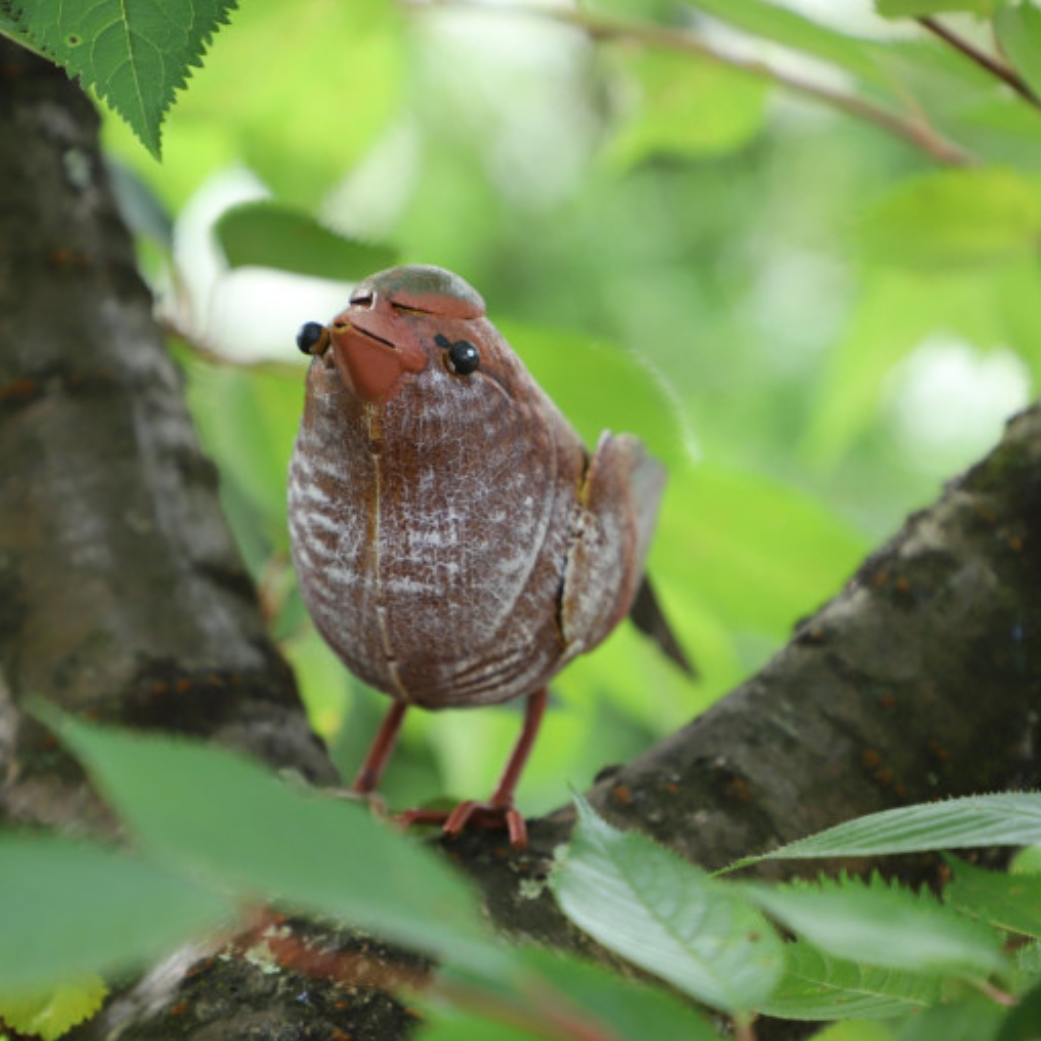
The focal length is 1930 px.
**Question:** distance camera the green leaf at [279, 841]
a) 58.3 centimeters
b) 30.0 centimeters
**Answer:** b) 30.0 centimeters

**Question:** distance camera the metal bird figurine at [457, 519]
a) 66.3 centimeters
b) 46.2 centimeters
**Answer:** b) 46.2 centimeters

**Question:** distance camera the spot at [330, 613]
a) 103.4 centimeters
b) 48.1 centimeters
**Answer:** b) 48.1 centimeters

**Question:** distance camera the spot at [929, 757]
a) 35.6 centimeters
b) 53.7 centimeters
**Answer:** b) 53.7 centimeters

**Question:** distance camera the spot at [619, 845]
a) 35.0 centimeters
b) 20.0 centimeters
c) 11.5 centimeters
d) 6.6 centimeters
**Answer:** a) 35.0 centimeters

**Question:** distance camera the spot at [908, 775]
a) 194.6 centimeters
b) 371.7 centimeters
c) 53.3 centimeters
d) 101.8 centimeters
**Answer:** c) 53.3 centimeters

